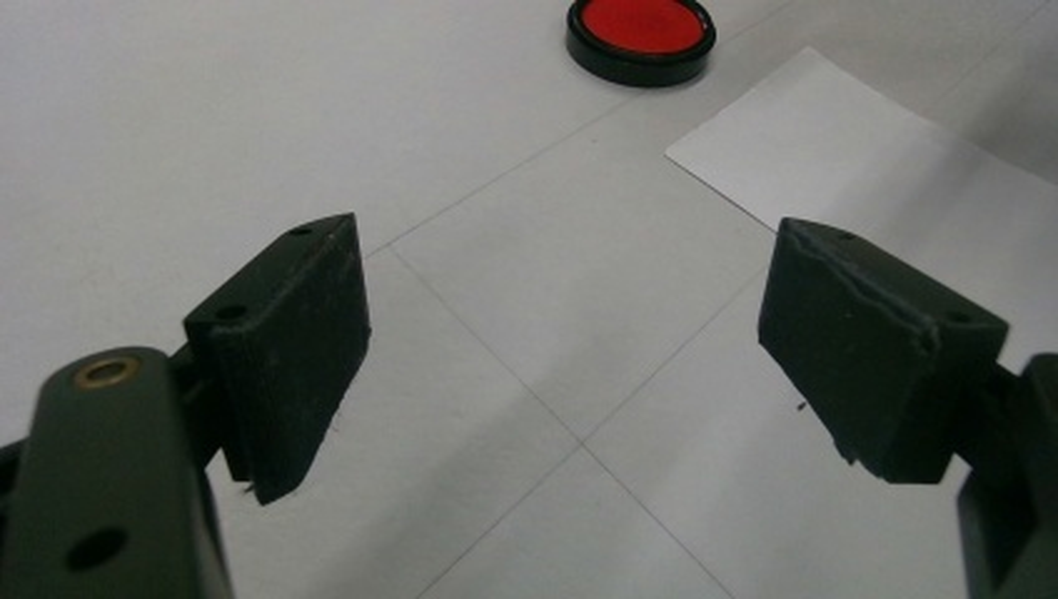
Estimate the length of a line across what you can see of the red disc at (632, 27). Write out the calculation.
Actual span ≈ 5.5 cm
Endpoints: (585, 27), (702, 27)
Span in pixels = 702 − 585 = 117 px
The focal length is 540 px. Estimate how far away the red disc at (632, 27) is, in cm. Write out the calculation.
Depth = focal length × actual span / span in pixels = 540 × 5.5 / 117 = 25.4 cm
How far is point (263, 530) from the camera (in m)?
0.131
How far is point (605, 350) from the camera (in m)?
0.165
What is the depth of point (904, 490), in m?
0.145
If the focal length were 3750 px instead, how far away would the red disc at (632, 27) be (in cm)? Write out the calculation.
Depth = focal length × actual span / span in pixels = 3750 × 5.5 / 117 = 176.3 cm
